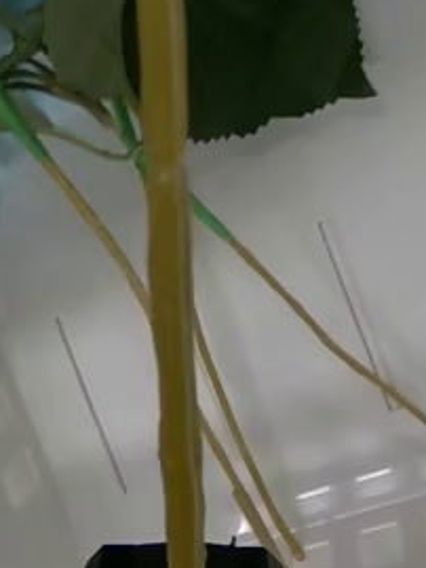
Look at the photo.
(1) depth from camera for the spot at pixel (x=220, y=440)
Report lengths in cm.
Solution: about 32 centimeters
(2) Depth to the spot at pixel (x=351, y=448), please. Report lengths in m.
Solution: about 0.32 meters
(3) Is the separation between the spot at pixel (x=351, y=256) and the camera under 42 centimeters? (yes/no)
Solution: yes
